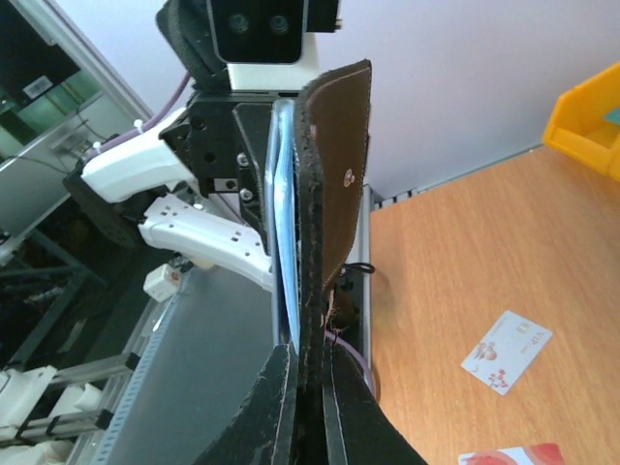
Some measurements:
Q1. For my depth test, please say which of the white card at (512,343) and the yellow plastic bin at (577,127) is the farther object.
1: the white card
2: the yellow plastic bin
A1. 2: the yellow plastic bin

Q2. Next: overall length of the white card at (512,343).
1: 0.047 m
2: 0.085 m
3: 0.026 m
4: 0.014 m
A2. 2: 0.085 m

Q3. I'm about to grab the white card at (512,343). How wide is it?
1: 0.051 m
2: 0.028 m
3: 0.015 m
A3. 1: 0.051 m

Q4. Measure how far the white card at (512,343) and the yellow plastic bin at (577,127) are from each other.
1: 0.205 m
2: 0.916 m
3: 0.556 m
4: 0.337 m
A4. 4: 0.337 m

